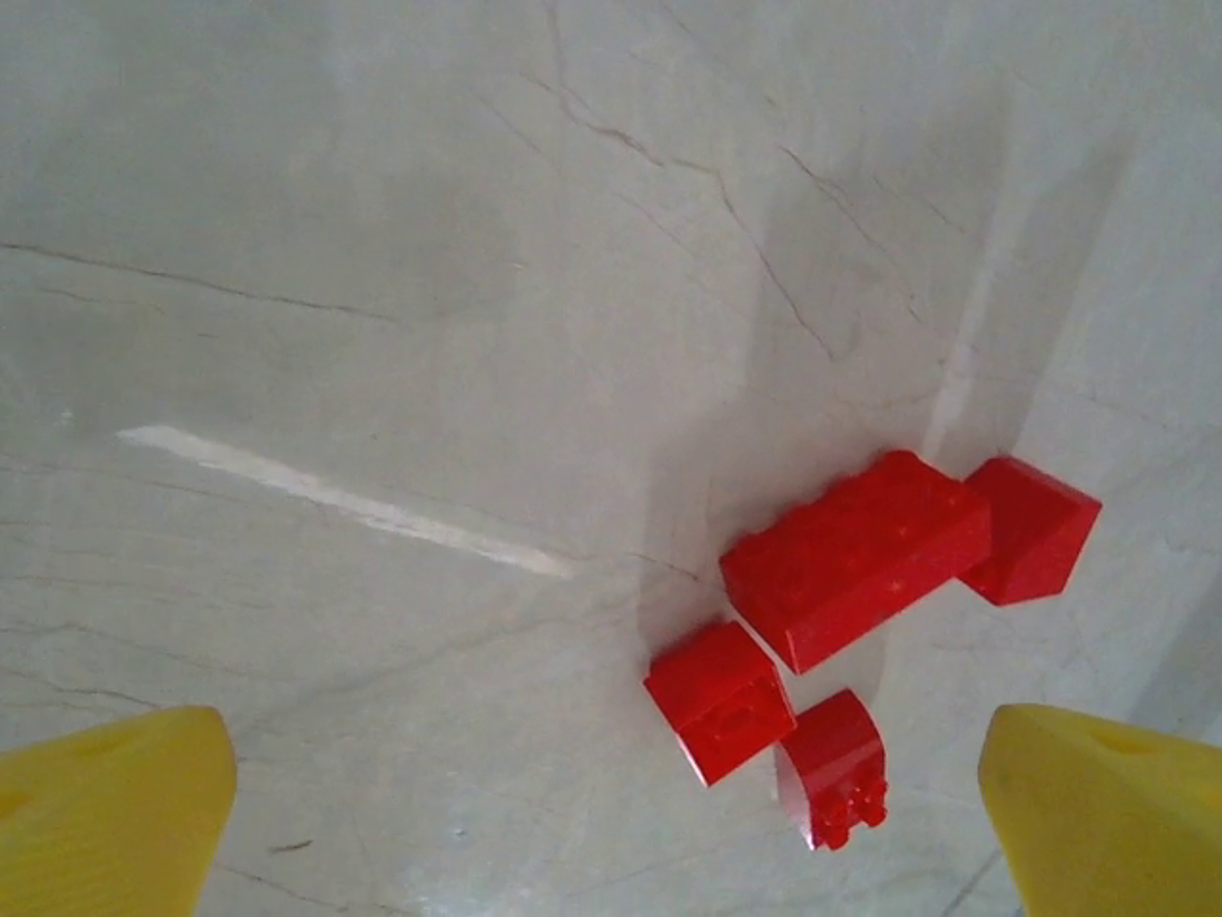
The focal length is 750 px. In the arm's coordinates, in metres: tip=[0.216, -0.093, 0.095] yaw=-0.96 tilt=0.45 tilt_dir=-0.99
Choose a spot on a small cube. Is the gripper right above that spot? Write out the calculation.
Small cube: pixel (715, 686)
Spot straight below the gripper: (437, 473)
Offset right in the picture ≈ 0.061 m
Offset up in the picture ≈ -0.067 m
Picture right, in the arm's axes = (cos(yaw), sin(yaw)) = (cos(-0.96), sin(-0.96)) = (0.574, -0.819)
Picture up, in the arm's axes = (-sin(yaw), cos(yaw)) = (0.819, 0.574)
Move = offset right × picture right + offset up × picture up = 0.061 × (0.574, -0.819) + (-0.067) × (0.819, 0.574) = (-0.020, -0.088) m
New position = tip + move = (0.216, -0.093) + (-0.020, -0.088) = (0.196, -0.181) m
Distance to move = √((-0.020)² + (-0.088)²) = 0.090 m
Lined up (within 0.02 m)? 0.090 ≥ 0.02, so no
